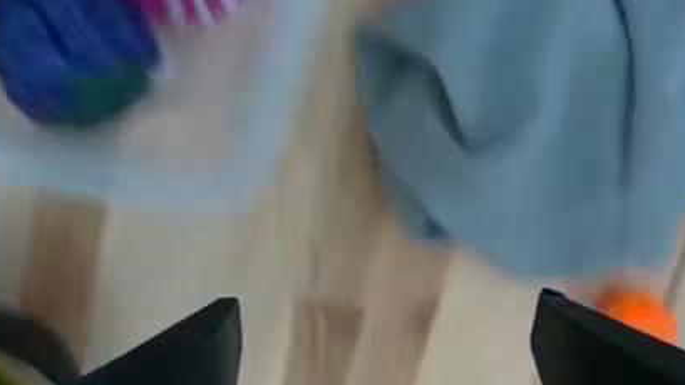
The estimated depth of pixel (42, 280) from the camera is 217 mm.
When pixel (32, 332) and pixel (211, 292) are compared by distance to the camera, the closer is pixel (32, 332).
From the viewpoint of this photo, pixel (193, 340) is 82 mm away.
